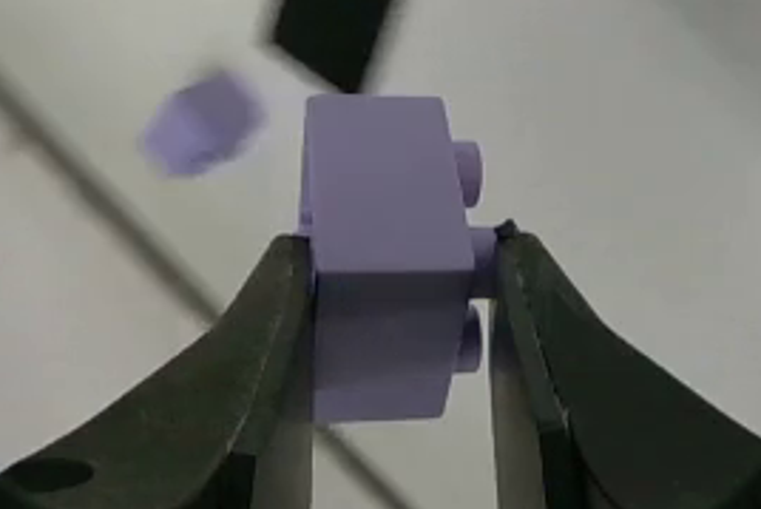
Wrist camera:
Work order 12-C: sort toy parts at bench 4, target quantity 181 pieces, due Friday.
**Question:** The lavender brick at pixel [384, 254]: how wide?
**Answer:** 1.9 cm

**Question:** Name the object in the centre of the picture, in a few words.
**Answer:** a purple studded toy brick

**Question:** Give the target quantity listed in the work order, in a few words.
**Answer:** 181 pieces

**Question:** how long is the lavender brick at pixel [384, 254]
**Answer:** 4.2 cm

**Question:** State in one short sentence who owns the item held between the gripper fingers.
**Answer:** I can't tell from the photo who owns it.

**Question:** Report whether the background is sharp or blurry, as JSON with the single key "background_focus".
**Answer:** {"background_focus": "blurry"}

